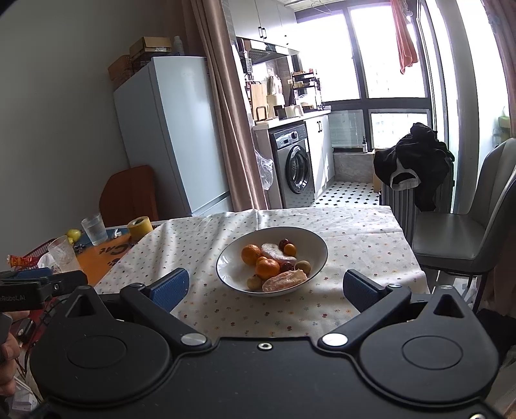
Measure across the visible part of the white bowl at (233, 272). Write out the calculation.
Real size ≈ 20.4 cm
Edge pixels: (216, 268), (327, 255)
Size in the image = sqrt((327 - 216)^2 + (268 - 255)^2) = 112 px
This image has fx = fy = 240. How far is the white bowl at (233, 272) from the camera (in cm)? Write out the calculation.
Depth = focal length * real size / size in the image = 240 * 20.4 / 112 = 43.7 cm
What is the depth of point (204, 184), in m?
1.325
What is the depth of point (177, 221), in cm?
77.3
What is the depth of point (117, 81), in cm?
113.8
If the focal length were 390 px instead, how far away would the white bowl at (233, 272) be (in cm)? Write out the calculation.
Depth = focal length * real size / size in the image = 390 * 20.4 / 112 = 71.0 cm
